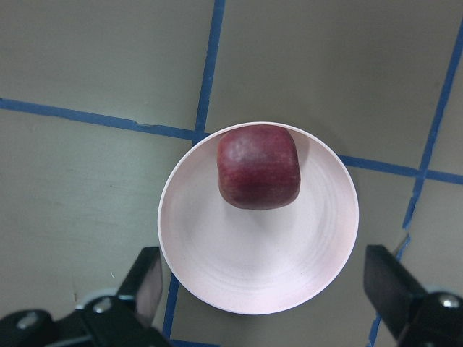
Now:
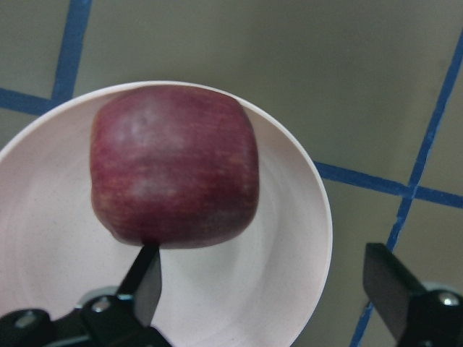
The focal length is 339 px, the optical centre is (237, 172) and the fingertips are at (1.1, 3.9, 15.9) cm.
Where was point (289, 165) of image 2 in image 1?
[328, 162]
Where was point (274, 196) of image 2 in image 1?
[320, 182]
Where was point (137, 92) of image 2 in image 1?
[237, 130]
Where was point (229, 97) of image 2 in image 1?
[281, 127]
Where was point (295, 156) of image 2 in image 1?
[329, 156]
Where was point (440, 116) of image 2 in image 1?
[439, 120]
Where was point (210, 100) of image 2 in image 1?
[271, 130]
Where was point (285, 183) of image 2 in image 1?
[326, 174]
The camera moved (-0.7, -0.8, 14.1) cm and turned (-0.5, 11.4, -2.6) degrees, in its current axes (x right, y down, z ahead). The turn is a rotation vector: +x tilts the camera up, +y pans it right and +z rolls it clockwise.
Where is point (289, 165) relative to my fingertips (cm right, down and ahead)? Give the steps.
In image 1: (328, 162)
Lens distortion: small, but the point shifts too little to triangulate reliably
Depth ≈ 19.8 cm
Right of the camera = (x - centre x) · depth / focal length = (289 - 237) · 19.8 / 339 = 3.0 cm
Down from the camera = (y - centre y) · depth / focal length = (165 - 172) · 19.8 / 339 = -0.4 cm
Offset = (right, down, depth) - fingertips = (3.0, -0.4, 19.8) - (1.1, 3.9, 15.9) = (1.9, -4.3, 3.9) cm
If I closed now, would that point be between the fingertips? no
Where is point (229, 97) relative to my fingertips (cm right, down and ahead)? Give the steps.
In image 1: (281, 127)
Lens distortion: too large to triangulate
Depth ≈ 15.9 cm
Right of the camera = (x - centre x) · depth / focal length = (229 - 237) · 15.9 / 339 = -0.4 cm
Down from the camera = (y - centre y) · depth / focal length = (97 - 172) · 15.9 / 339 = -3.5 cm
Offset = (right, down, depth) - fingertips = (-0.4, -3.5, 15.9) - (1.1, 3.9, 15.9) = (-1.5, -7.4, 0.0) cm
If I closed now, would that point be between the fingertips? no
